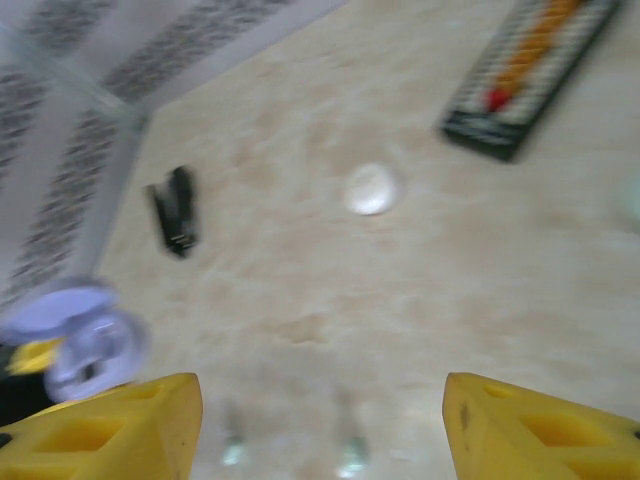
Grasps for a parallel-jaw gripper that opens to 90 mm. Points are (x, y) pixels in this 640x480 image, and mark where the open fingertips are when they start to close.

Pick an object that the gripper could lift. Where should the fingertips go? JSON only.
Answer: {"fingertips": [[234, 470], [238, 430]]}

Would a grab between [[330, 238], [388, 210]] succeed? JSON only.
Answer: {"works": false, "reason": "slips"}

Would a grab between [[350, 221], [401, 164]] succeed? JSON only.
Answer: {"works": true}

